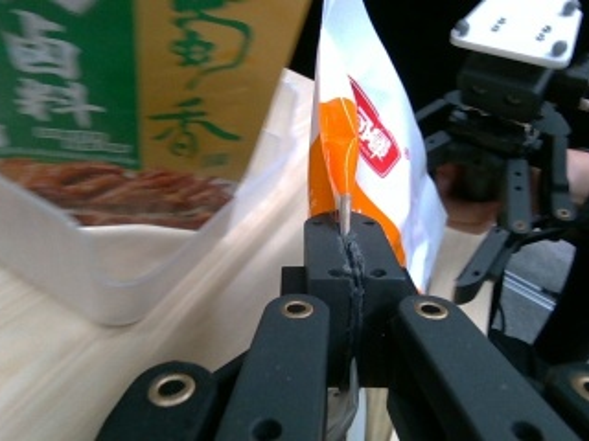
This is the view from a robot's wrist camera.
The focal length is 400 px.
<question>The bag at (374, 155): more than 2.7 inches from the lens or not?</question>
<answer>yep</answer>
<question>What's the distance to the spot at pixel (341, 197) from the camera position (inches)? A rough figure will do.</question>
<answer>4 inches</answer>
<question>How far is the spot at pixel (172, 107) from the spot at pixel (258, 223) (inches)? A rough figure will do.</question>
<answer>7 inches</answer>
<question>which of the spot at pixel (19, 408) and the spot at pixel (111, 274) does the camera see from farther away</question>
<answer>the spot at pixel (111, 274)</answer>
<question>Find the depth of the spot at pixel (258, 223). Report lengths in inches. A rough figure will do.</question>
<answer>13 inches</answer>
